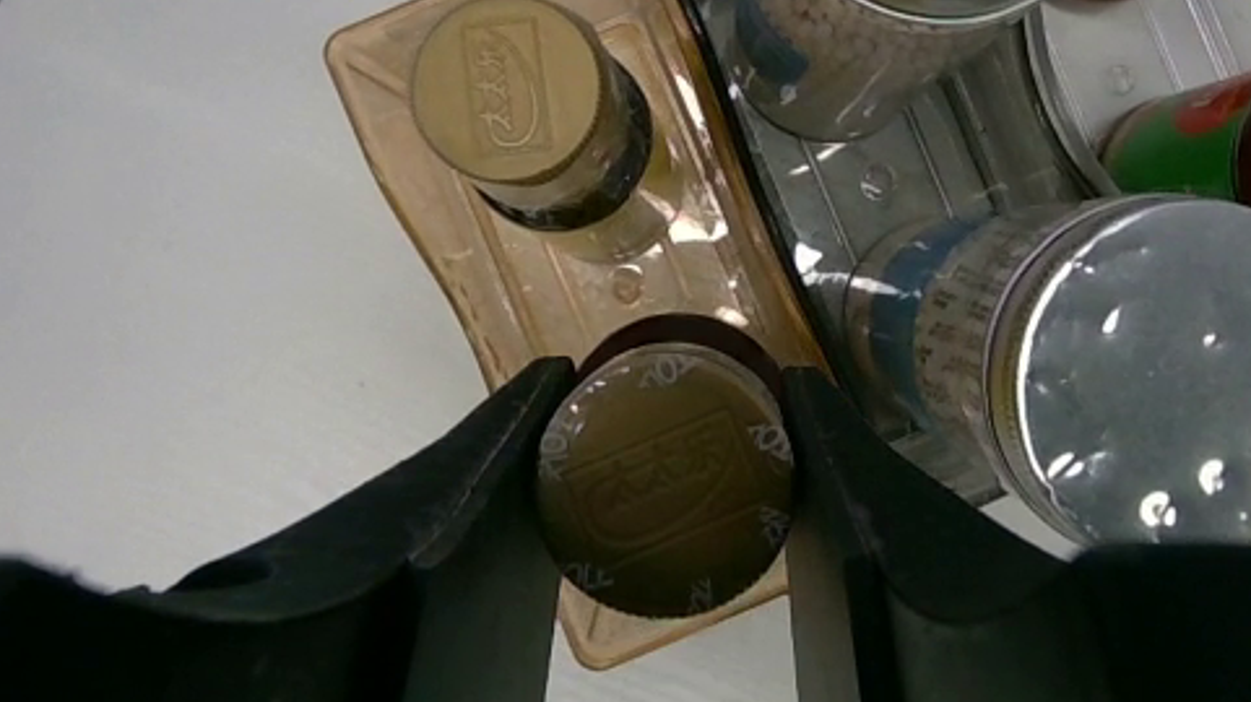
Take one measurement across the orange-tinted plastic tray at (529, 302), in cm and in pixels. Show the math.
Physical span ≈ 8.0 cm
Edges: (425, 258), (729, 136)
Apparent span = √((729 - 425)² + (258 - 136)²) = 328 px
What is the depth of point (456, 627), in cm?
8.1
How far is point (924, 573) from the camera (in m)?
0.073
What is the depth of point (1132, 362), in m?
0.151
